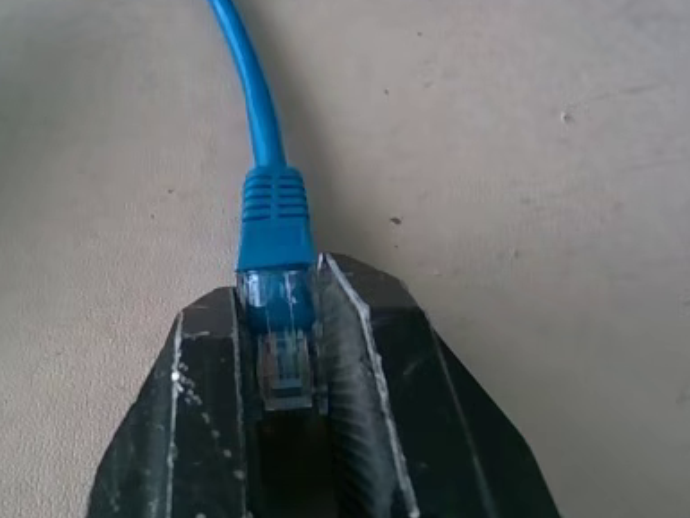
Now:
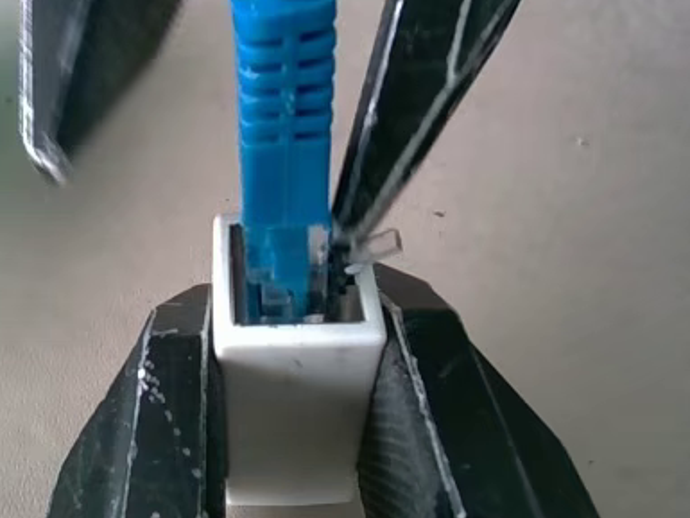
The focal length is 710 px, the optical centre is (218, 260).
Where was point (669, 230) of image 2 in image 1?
[665, 225]
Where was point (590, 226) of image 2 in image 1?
[573, 225]
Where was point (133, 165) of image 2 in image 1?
[50, 177]
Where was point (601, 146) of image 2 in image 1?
[588, 119]
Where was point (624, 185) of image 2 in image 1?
[614, 169]
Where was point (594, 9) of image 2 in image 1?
out of view
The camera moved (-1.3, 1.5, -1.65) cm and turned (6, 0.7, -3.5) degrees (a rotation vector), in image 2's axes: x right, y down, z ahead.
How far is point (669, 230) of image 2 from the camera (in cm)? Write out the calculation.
Match in image 1: (665, 225)
Lens distortion: small
Corrected for the turn = (665, 225) rotated by (-6, -0.7, 3.5) degrees = (653, 326)
Shift in y = 326 − 230 = 96 px
Pixels from centre = 326 − 260 = 66 px
Depth = (focal length × move down − pixels from centre × move ahead) ÷ shift = (710 × 1.5 − 66 × (-1.65)) ÷ 96 = (1065 − (-108.9)) ÷ 96 = 1173.9 ÷ 96 = 12.2 cm
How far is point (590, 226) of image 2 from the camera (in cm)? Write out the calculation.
Match in image 1: (573, 225)
Lens distortion: small
Corrected for the turn = (573, 225) rotated by (-6, -0.7, 3.5) degrees = (562, 321)
Shift in y = 321 − 226 = 95 px
Pixels from centre = 321 − 260 = 61 px
Depth = (focal length × move down − pixels from centre × move ahead) ÷ shift = (710 × 1.5 − 61 × (-1.65)) ÷ 95 = (1065 − (-100.65)) ÷ 95 = 1165.65 ÷ 95 = 12.3 cm
